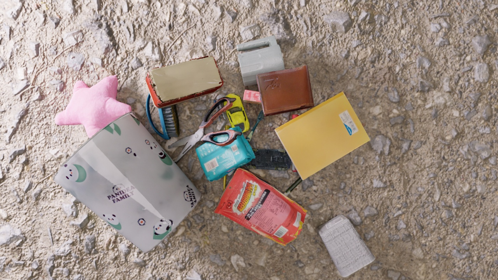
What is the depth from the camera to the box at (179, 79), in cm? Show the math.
Edge pixels: (149, 91), (219, 70)
Actual size parallel to the image plane: about 17.2 cm
Size in the image = sqrt((219 - 149)^2 + (91 - 70)^2) = 73 px
Focal length: about 360 px
Depth = focal length * actual size / size in the image = 360 * 17.2 / 73 = 84.8 cm
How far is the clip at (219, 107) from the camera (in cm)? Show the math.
Edge pixels: (219, 99), (219, 121)
Actual size parallel to the image plane: about 5.5 cm
Size in the image = 121 - 99 = 22 px
Depth = focal length * actual size / size in the image = 360 * 5.5 / 22 = 90.0 cm
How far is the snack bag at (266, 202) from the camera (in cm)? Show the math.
Edge pixels: (225, 188), (302, 227)
Actual size parallel to the image plane: about 21.0 cm
Size in the image = sqrt((302 - 225)^2 + (227 - 188)^2) = 86 px
Depth = focal length * actual size / size in the image = 360 * 21.0 / 86 = 87.9 cm
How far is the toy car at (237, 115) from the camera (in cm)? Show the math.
Edge pixels: (229, 93), (243, 132)
Actual size parallel to the image plane: about 10.4 cm
Size in the image = sqrt((243 - 229)^2 + (132 - 93)^2) = 41 px
Depth = focal length * actual size / size in the image = 360 * 10.4 / 41 = 91.3 cm
